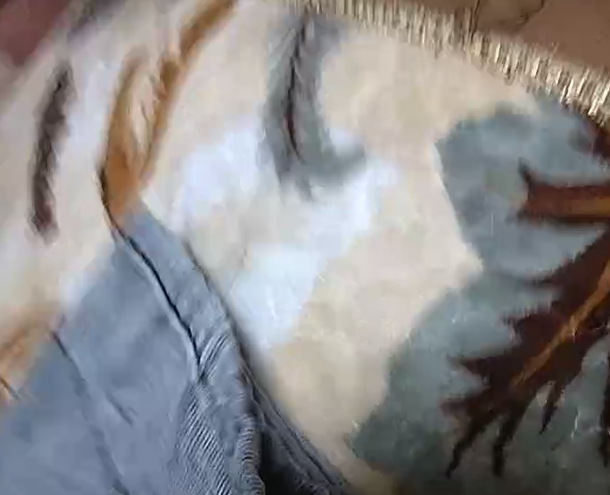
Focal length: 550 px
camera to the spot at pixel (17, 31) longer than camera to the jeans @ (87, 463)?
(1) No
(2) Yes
(2) Yes
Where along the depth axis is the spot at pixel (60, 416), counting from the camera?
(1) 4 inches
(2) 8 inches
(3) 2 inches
(2) 8 inches
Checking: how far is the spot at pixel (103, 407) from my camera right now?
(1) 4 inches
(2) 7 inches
(2) 7 inches
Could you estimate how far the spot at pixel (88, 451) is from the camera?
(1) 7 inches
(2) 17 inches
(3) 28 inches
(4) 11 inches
(1) 7 inches
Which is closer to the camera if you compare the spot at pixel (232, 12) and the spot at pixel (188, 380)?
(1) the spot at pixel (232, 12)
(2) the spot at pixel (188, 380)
(2) the spot at pixel (188, 380)
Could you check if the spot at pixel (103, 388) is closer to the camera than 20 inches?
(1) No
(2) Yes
(2) Yes
